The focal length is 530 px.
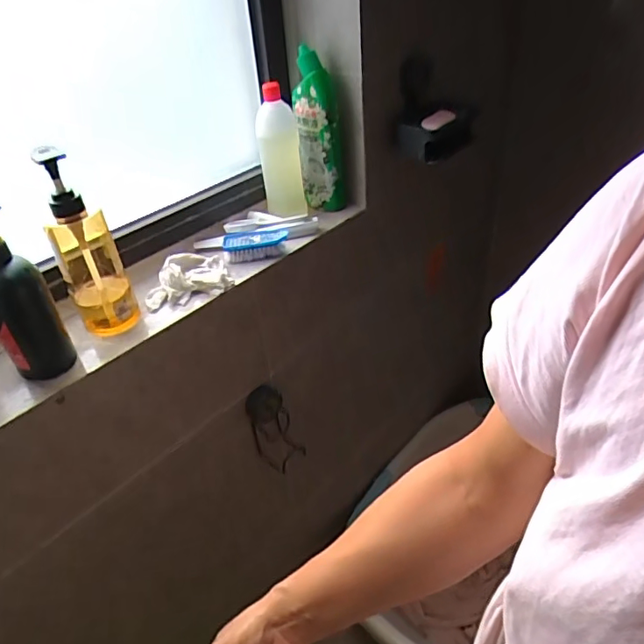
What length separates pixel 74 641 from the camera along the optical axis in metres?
0.768

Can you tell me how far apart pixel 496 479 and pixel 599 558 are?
0.111 m

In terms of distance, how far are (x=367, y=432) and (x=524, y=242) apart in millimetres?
618

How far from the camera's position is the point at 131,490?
0.712 meters

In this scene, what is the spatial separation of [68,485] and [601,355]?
605 millimetres

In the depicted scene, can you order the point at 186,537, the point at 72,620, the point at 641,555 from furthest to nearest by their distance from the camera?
the point at 186,537
the point at 72,620
the point at 641,555

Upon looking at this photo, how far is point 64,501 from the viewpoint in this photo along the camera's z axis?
63.2 cm

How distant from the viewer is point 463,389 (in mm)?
1477

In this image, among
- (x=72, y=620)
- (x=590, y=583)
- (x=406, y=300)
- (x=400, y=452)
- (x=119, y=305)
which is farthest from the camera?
(x=400, y=452)

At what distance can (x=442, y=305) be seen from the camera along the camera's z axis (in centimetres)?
124.0

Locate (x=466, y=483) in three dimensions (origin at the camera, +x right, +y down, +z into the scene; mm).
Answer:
(103, 115, 382)

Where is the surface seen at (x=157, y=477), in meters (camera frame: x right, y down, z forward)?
(-0.236, 0.223, 0.760)

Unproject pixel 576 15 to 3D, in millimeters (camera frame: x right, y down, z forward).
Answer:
(526, -635, 1098)

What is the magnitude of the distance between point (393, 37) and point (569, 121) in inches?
25.04

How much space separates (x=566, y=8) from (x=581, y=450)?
3.743 ft

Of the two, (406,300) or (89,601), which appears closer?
(89,601)

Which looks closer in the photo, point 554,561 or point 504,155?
point 554,561

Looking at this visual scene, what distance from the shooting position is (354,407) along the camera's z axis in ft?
3.835

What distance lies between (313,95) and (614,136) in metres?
0.878

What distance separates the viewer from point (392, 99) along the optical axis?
82.5 cm

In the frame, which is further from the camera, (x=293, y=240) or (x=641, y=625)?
(x=293, y=240)

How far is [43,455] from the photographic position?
1.954 feet

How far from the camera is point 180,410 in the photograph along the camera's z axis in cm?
70.4
